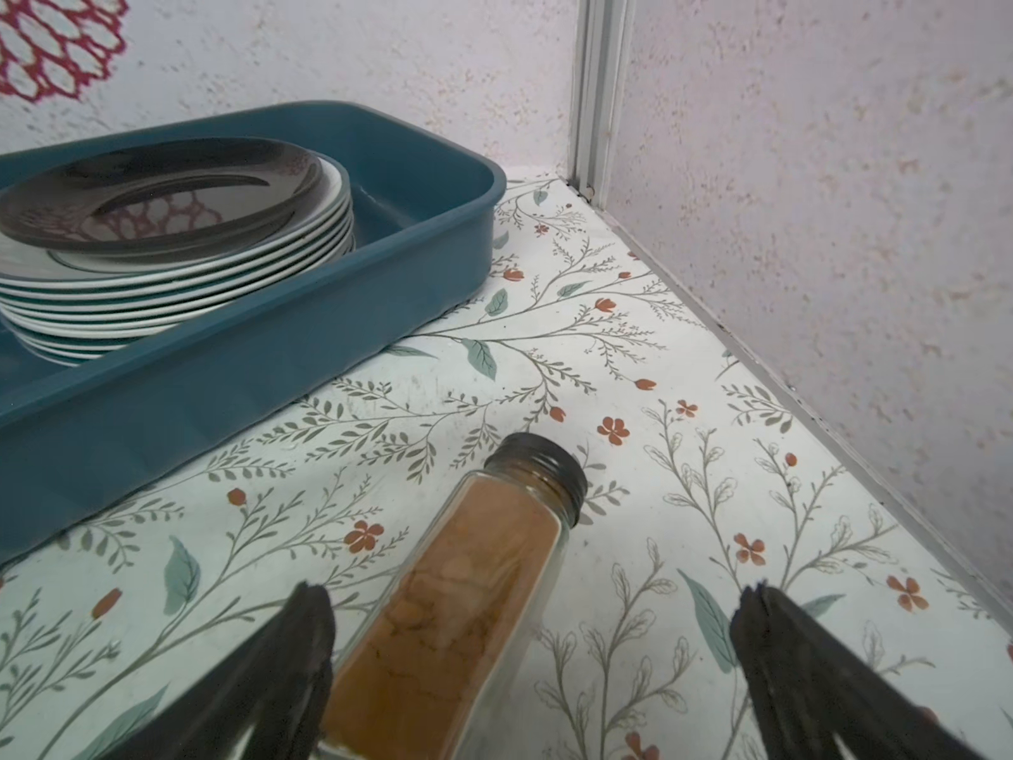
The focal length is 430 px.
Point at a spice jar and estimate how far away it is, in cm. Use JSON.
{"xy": [432, 655], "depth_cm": 11.6}
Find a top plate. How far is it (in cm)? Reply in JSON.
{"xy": [183, 194], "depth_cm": 26.0}
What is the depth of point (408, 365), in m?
0.25
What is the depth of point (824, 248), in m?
0.28
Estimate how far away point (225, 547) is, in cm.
17.6
